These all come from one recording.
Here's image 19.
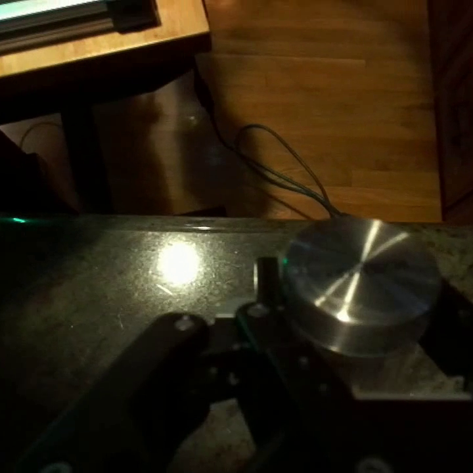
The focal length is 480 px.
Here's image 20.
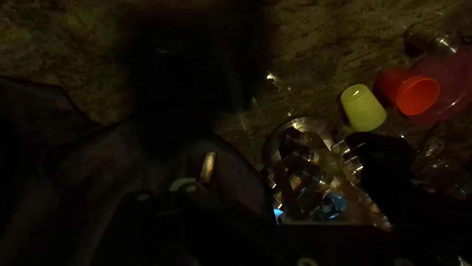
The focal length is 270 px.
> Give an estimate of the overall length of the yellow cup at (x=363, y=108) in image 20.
Around 0.105 m.
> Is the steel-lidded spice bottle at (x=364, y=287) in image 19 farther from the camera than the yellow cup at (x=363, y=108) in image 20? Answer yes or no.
No.
